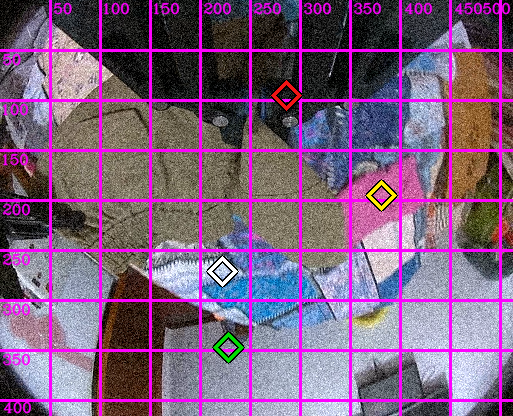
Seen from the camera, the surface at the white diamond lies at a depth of 35.6cm.
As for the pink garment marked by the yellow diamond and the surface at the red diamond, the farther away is the pink garment marked by the yellow diamond.
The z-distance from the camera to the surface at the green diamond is 142.2cm.
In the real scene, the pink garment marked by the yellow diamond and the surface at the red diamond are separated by 37.4cm, point to point.
